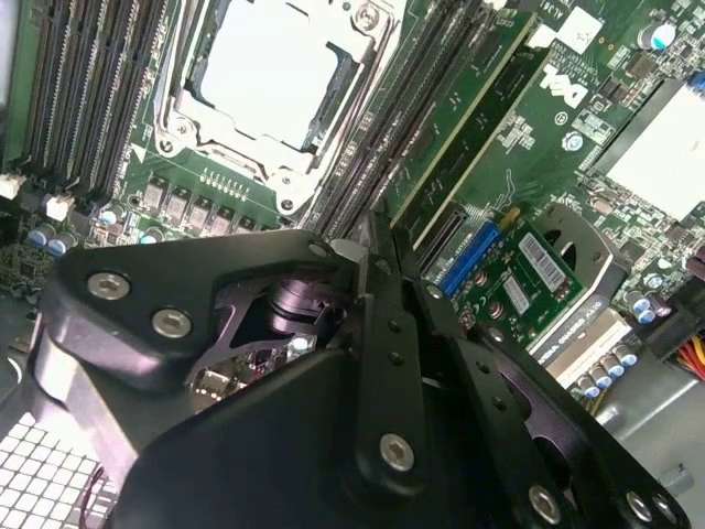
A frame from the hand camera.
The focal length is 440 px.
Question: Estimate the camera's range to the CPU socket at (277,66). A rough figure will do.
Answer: 16 centimeters

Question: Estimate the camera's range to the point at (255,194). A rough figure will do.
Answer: 19 centimeters

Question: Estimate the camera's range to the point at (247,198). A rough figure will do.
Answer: 20 centimeters

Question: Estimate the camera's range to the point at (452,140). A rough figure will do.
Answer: 17 centimeters

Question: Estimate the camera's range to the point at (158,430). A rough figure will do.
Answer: 6 centimeters

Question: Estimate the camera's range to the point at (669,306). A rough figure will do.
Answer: 21 centimeters

